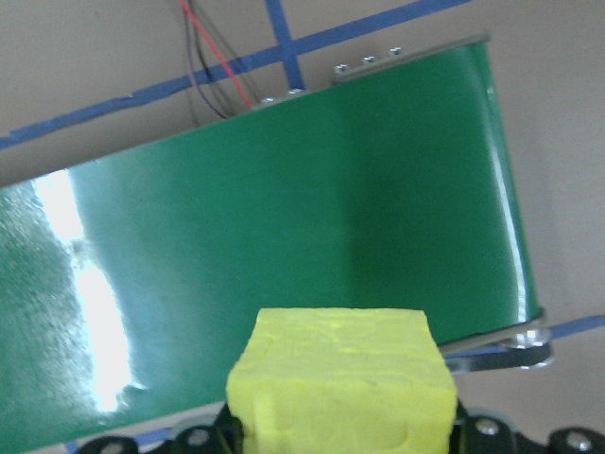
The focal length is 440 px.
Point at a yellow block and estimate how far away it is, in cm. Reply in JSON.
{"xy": [324, 380], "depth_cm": 11.8}
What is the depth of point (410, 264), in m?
0.237
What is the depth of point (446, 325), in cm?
24.1
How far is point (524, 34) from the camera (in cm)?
28.1
